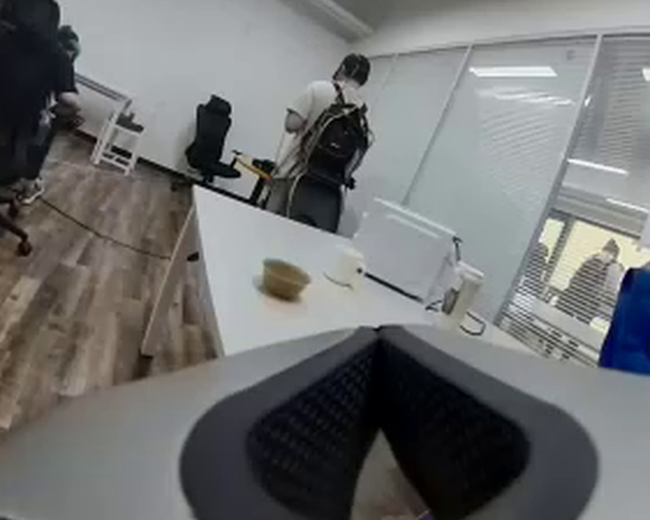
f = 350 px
[INFO] point-to-point distance the spot at pixel (x=248, y=47)–the bowl near (x=283, y=273) (meters): 3.75
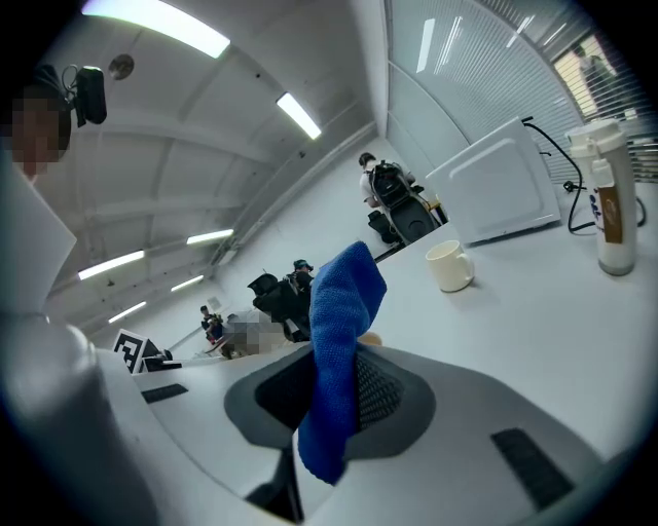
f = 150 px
[INFO] point-to-point distance the cloth near (x=340, y=328)–the spot at pixel (x=290, y=375) (meters): 0.04
